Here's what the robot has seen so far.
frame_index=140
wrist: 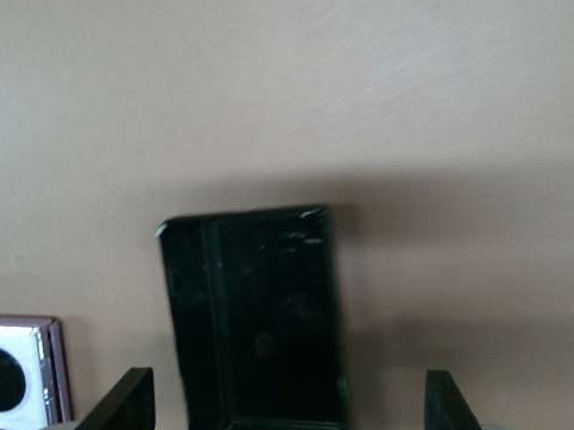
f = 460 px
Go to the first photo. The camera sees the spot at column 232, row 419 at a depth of 0.196 m.
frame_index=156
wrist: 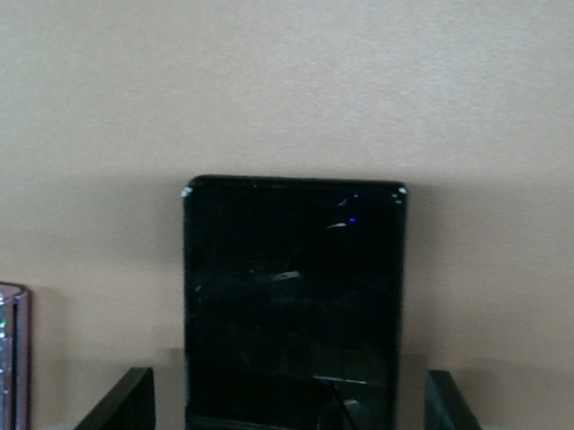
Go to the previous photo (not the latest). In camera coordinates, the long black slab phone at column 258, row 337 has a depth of 0.186 m.
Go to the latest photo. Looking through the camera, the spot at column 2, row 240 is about 0.172 m away.
